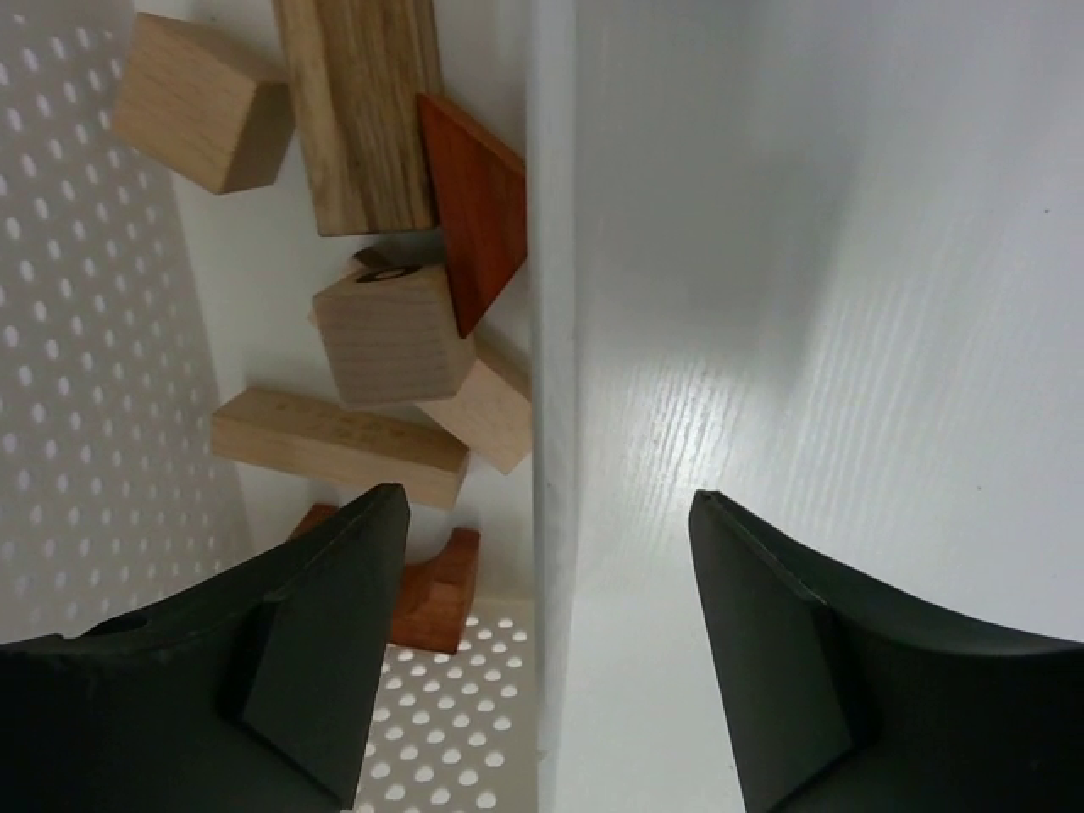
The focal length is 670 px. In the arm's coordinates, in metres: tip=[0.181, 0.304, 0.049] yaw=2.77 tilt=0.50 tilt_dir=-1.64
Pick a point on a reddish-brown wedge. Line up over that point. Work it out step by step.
Reddish-brown wedge: pixel (476, 193)
Where the gripper would land: (578, 403)
Gap right in the picture ≈ -0.021 m
Gap up in the picture ≈ 0.066 m
Picture right, in the arm's axes = (cos(yaw), sin(yaw)) = (cos(2.77), sin(2.77)) = (-0.932, 0.363)
Picture up, in the arm's axes = (-sin(yaw), cos(yaw)) = (-0.363, -0.932)
Move = gap right × picture right + gap up × picture up = -0.021 × (-0.932, 0.363) + 0.066 × (-0.363, -0.932) = (-0.004, -0.069) m
Target = tip + move = (0.181, 0.304) + (-0.004, -0.069) = (0.177, 0.235) m
Distance to move = √((-0.004)² + (-0.069)²) = 0.069 m
Lined up before moving (within 0.02 m)? 0.069 ≥ 0.02, so no
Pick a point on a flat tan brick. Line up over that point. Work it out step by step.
Flat tan brick: pixel (336, 444)
Where the gripper would land: (578, 403)
Gap right in the picture ≈ -0.068 m
Gap up in the picture ≈ -0.005 m
Picture right, in the arm's axes = (cos(yaw), sin(yaw)) = (cos(2.77), sin(2.77)) = (-0.932, 0.363)
Picture up, in the arm's axes = (-sin(yaw), cos(yaw)) = (-0.363, -0.932)
Move = gap right × picture right + gap up × picture up = -0.068 × (-0.932, 0.363) + (-0.005) × (-0.363, -0.932) = (0.065, -0.020) m
Target = tip + move = (0.181, 0.304) + (0.065, -0.020) = (0.246, 0.284) m
Distance to move = √(0.065² + (-0.020)²) = 0.068 m
Lined up before moving (within 0.02 m)? 0.068 ≥ 0.02, so no
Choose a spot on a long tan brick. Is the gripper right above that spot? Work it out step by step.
Long tan brick: pixel (358, 110)
Where the gripper would land: (578, 403)
Gap right in the picture ≈ -0.048 m
Gap up in the picture ≈ 0.084 m
Picture right, in the arm's axes = (cos(yaw), sin(yaw)) = (cos(2.77), sin(2.77)) = (-0.932, 0.363)
Picture up, in the arm's axes = (-sin(yaw), cos(yaw)) = (-0.363, -0.932)
Move = gap right × picture right + gap up × picture up = -0.048 × (-0.932, 0.363) + 0.084 × (-0.363, -0.932) = (0.014, -0.096) m
Target = tip + move = (0.181, 0.304) + (0.014, -0.096) = (0.195, 0.208) m
Distance to move = √(0.014² + (-0.096)²) = 0.097 m
Lined up (within 0.02 m)? 0.097 ≥ 0.02, so no
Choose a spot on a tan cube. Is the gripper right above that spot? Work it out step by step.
Tan cube: pixel (392, 332)
Where the gripper would land: (578, 403)
Gap right in the picture ≈ -0.040 m
Gap up in the picture ≈ 0.035 m
Picture right, in the arm's axes = (cos(yaw), sin(yaw)) = (cos(2.77), sin(2.77)) = (-0.932, 0.363)
Picture up, in the arm's axes = (-sin(yaw), cos(yaw)) = (-0.363, -0.932)
Move = gap right × picture right + gap up × picture up = -0.040 × (-0.932, 0.363) + 0.035 × (-0.363, -0.932) = (0.025, -0.047) m
Target = tip + move = (0.181, 0.304) + (0.025, -0.047) = (0.206, 0.257) m
Distance to move = √(0.025² + (-0.047)²) = 0.053 m
Lined up (within 0.02 m)? 0.053 ≥ 0.02, so no
